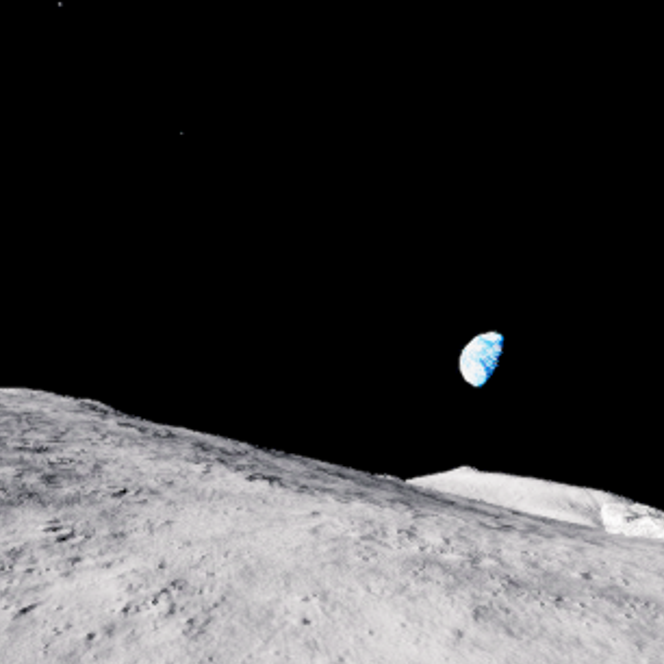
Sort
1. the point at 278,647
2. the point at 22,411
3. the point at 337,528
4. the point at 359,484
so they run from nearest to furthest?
the point at 278,647
the point at 337,528
the point at 22,411
the point at 359,484

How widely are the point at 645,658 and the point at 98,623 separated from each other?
11.7 metres

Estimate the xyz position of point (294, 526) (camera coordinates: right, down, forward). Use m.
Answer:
(-1.37, 7.77, 27.77)

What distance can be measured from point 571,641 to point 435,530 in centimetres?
1513

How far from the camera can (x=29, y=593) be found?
16.6 meters

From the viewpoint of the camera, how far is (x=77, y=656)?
13607mm

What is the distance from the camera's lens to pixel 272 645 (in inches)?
580

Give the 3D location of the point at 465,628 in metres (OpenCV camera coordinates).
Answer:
(3.21, 7.04, 16.27)

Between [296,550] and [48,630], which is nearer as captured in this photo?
[48,630]

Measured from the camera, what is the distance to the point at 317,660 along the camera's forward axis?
14.1 metres

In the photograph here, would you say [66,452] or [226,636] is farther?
[66,452]

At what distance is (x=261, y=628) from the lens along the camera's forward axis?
618 inches

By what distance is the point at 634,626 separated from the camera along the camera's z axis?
16725mm

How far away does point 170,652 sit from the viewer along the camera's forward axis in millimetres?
14085

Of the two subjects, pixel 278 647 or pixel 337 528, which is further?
pixel 337 528

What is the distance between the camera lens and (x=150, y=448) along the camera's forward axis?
55.1 meters

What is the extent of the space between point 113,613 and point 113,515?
33.1 ft

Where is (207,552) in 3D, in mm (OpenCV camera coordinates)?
(-3716, 6830, 21783)

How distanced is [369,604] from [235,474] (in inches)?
1219

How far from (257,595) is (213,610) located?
160 cm

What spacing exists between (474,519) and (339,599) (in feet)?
75.8

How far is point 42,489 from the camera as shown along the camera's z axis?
28.4 meters

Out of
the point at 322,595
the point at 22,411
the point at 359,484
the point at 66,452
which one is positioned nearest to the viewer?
the point at 322,595
